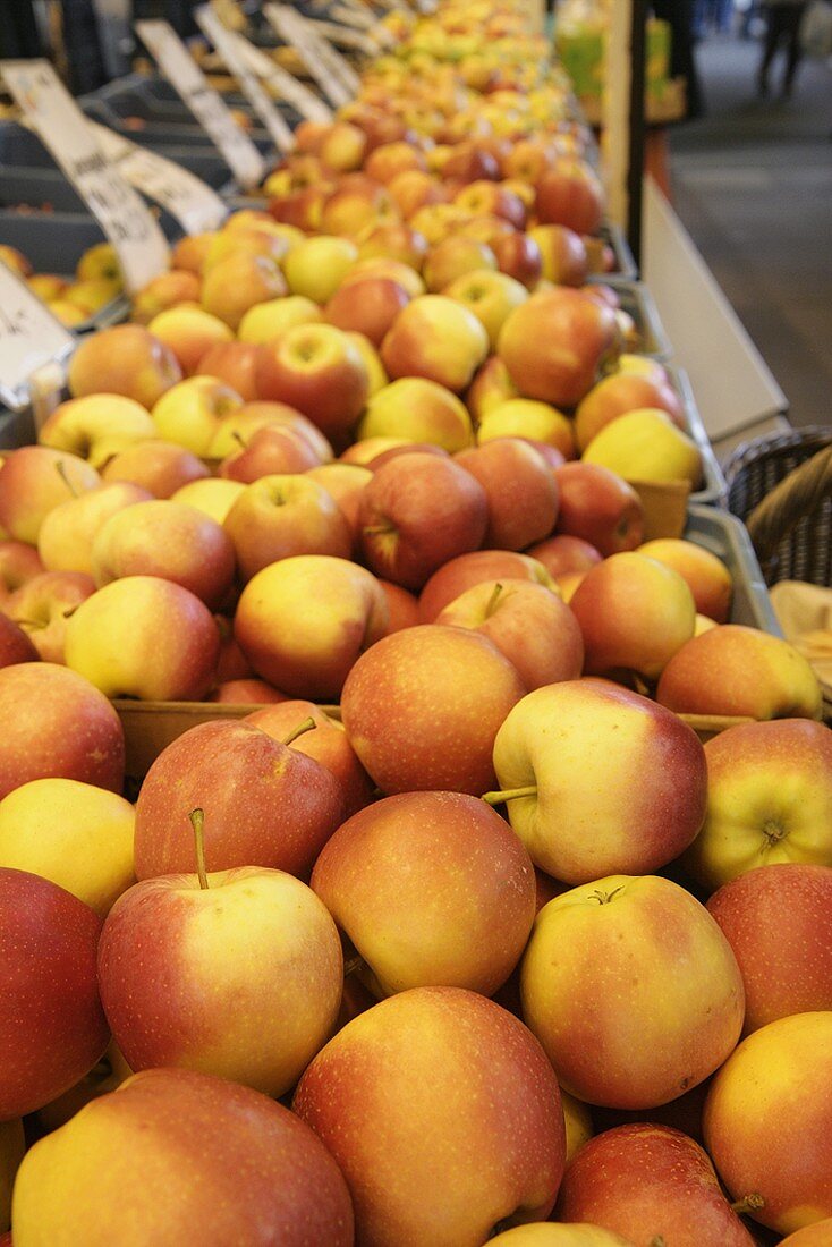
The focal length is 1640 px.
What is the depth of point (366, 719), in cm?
64.6
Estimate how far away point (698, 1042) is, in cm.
56.1
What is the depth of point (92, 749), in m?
0.673
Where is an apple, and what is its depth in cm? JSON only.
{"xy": [221, 974], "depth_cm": 53.3}
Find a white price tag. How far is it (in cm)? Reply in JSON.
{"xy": [202, 101], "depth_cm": 148.4}
